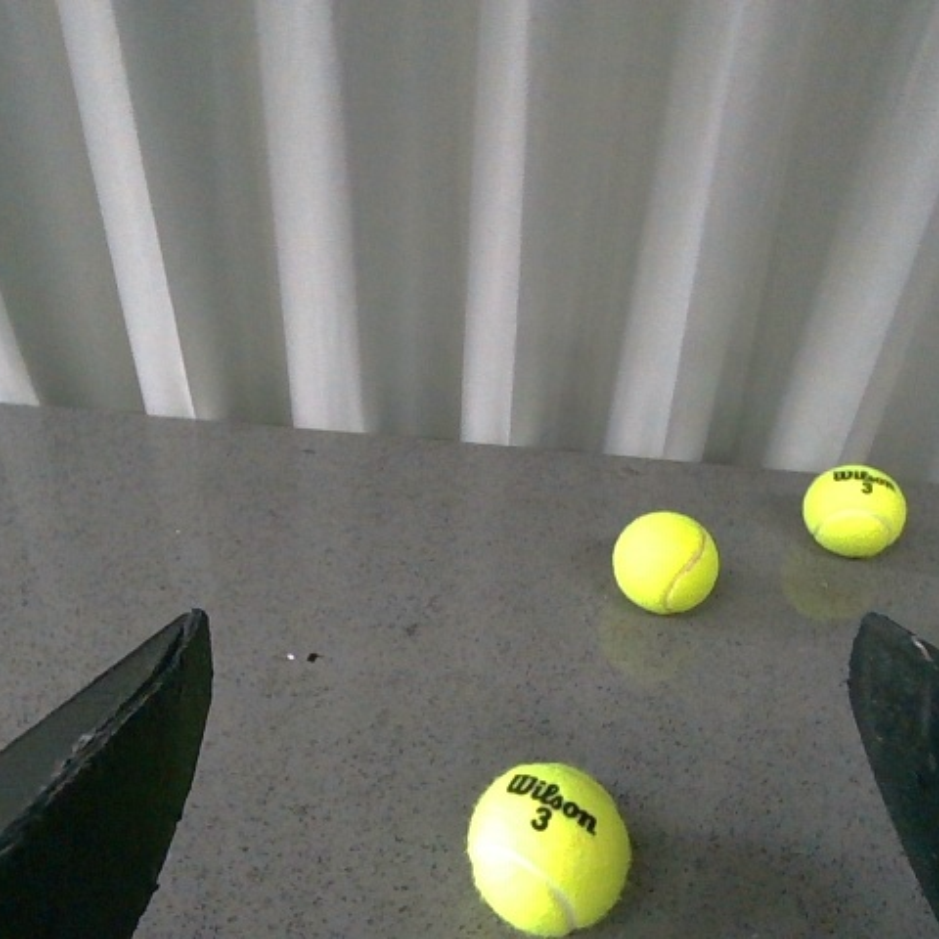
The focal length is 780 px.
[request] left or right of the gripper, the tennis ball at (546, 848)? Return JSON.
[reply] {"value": "right"}
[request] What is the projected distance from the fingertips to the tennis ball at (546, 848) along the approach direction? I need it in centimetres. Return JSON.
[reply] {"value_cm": 11.6}
